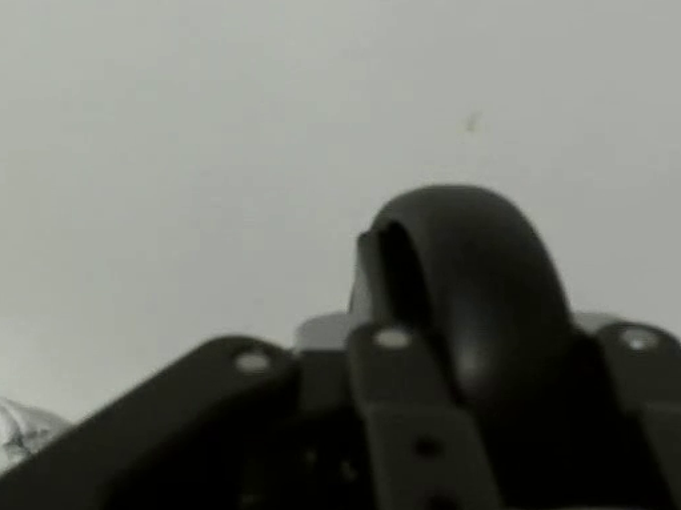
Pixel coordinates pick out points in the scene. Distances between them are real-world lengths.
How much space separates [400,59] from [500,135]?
0.03 m

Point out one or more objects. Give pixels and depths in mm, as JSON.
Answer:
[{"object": "white table", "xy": [101, 9], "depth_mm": 210}]

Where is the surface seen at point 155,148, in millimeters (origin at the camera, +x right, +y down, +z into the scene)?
(-43, -24, 220)

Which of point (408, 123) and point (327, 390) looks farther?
point (408, 123)

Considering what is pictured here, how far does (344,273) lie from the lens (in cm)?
23.4

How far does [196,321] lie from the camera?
23.0 cm

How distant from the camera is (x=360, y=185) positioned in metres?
0.23

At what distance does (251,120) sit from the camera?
22.3 centimetres

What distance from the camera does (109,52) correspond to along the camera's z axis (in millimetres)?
212

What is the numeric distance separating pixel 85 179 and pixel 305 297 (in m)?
0.06

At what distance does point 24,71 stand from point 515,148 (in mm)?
116

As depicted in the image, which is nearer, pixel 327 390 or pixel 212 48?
pixel 327 390

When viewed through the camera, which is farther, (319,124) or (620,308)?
(620,308)

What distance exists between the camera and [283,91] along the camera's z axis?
223 millimetres

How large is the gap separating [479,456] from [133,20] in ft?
0.48

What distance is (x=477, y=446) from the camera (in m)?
0.10

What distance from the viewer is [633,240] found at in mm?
252

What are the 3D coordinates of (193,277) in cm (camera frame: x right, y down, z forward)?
(-3.5, 0.5, 22.8)
